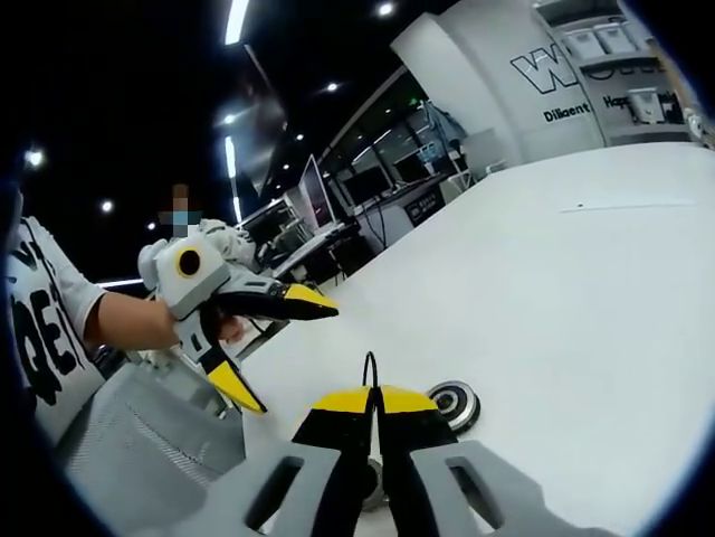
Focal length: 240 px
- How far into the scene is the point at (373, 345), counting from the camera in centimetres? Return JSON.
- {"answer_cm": 28.5}
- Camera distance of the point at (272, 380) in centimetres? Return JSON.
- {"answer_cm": 32.8}
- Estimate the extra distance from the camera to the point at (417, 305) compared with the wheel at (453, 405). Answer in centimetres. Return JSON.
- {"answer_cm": 18.0}
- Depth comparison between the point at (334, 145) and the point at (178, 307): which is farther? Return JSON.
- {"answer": "point at (334, 145)"}
